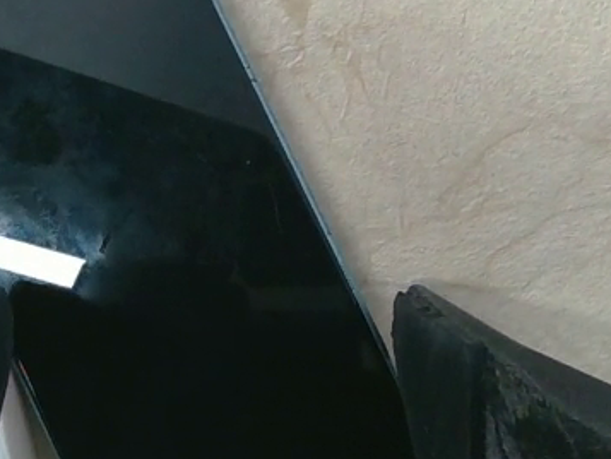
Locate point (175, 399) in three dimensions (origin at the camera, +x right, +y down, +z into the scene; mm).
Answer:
(-28, 36, 156)

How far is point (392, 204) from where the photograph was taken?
164 mm

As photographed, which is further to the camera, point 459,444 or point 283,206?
point 283,206

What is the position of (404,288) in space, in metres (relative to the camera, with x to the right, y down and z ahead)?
(0.021, 0.013, 0.164)

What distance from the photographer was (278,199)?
159 mm

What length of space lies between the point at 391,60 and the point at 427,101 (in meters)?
0.012

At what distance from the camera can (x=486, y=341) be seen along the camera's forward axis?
115mm

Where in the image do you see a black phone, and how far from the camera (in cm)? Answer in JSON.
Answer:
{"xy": [154, 230], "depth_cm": 15.6}

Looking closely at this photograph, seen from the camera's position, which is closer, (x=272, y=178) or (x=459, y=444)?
(x=459, y=444)

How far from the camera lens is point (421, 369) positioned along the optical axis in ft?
0.437

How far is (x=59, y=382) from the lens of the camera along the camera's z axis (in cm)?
15.3

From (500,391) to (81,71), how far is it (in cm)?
10.7

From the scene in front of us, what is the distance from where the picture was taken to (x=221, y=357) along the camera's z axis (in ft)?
0.515

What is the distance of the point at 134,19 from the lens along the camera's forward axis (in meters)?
0.157

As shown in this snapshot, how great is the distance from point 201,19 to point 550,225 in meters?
0.087

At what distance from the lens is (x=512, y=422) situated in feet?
0.311
